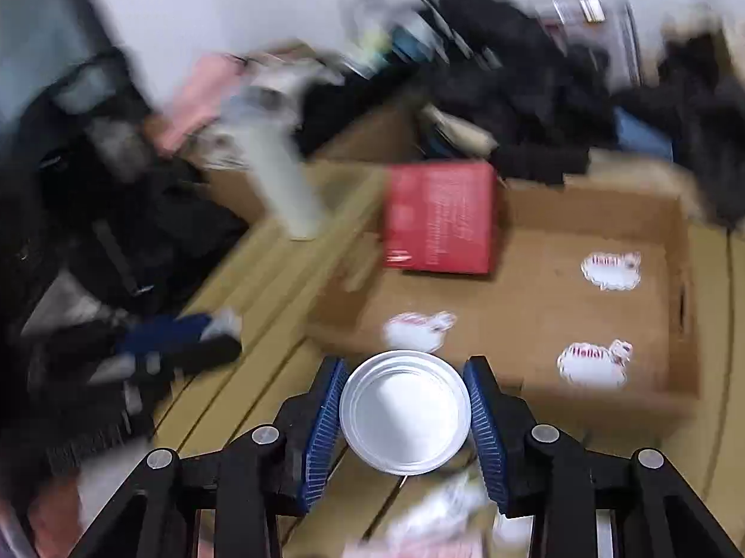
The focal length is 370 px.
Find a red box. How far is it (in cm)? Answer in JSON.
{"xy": [439, 212], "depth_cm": 34.9}
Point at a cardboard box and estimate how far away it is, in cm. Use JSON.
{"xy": [538, 306], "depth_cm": 32.4}
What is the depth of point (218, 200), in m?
0.887
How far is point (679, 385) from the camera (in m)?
0.205
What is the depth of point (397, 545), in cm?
20.9
